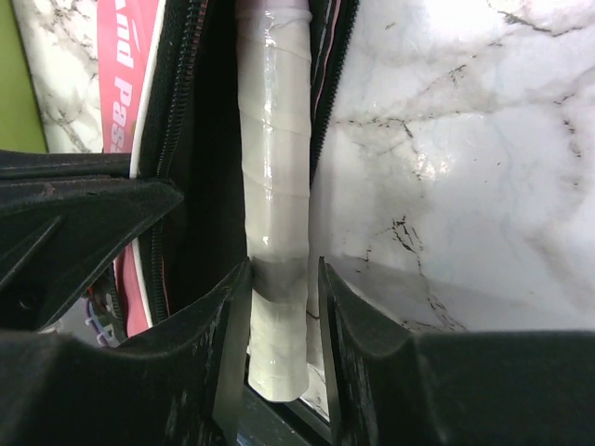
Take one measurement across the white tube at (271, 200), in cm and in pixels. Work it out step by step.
Physical span ~ 2.4 cm
Edge pixels: (245, 200), (308, 200)
Span in the image = 308 - 245 = 63 px
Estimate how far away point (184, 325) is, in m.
0.09
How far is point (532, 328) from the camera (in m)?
0.11
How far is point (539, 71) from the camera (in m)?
0.09
